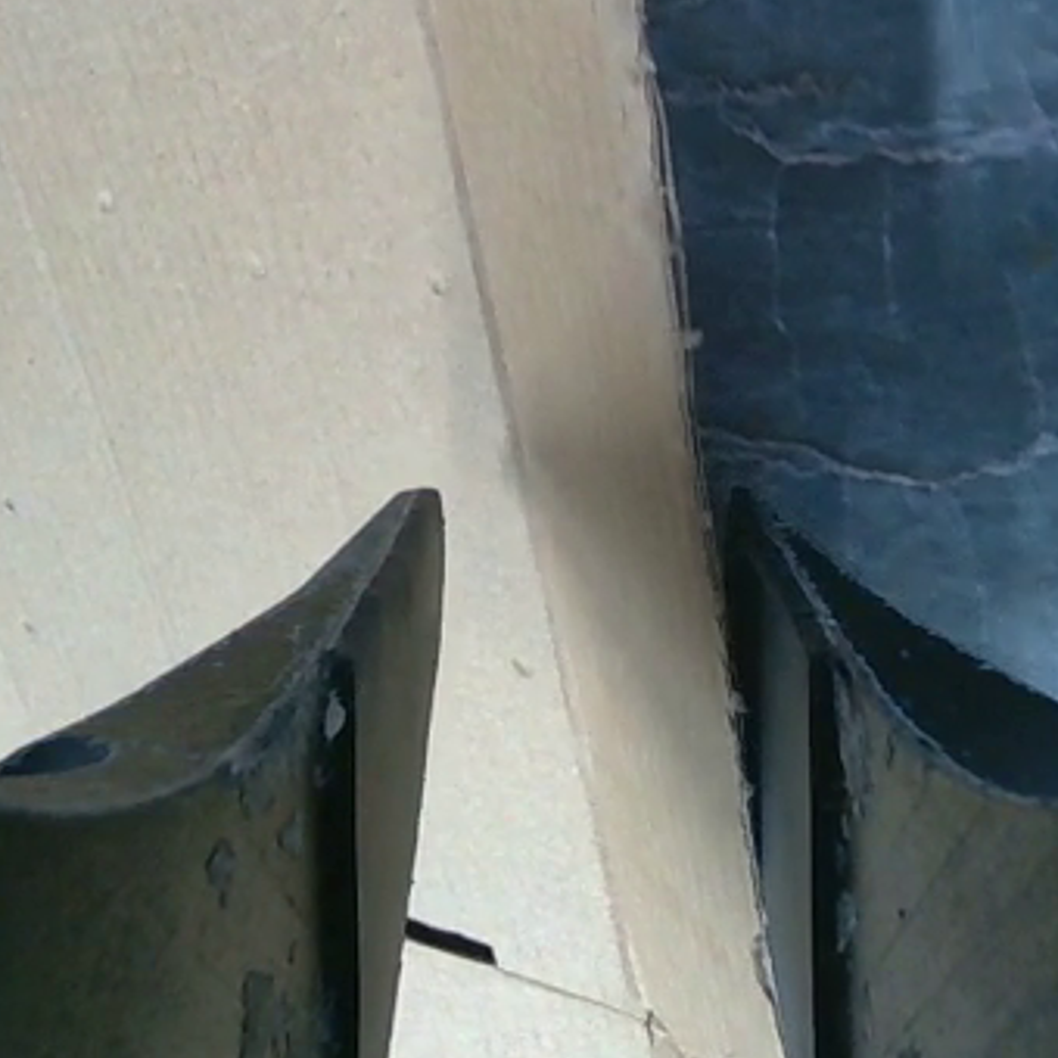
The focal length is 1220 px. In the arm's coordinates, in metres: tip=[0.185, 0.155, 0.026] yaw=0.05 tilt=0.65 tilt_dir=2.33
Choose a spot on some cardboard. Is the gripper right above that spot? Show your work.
Cardboard: pixel (247, 194)
Where the gripper would land: (624, 478)
Offset right in the picture ≈ -0.057 m
Offset up in the picture ≈ 0.032 m
Picture right, in the arm's axes = (cos(yaw), sin(yaw)) = (cos(0.05), sin(0.05)) = (0.999, 0.050)
Picture up, in the arm's axes = (-sin(yaw), cos(yaw)) = (-0.050, 0.999)
Move = offset right × picture right + offset up × picture up = -0.057 × (0.999, 0.050) + 0.032 × (-0.050, 0.999) = (-0.059, 0.029) m
Target = tip + move = (0.185, 0.155) + (-0.059, 0.029) = (0.126, 0.184) m
Distance to move = √((-0.059)² + 0.029²) = 0.066 m
Lined up (within 0.02 m)? 0.066 ≥ 0.02, so no
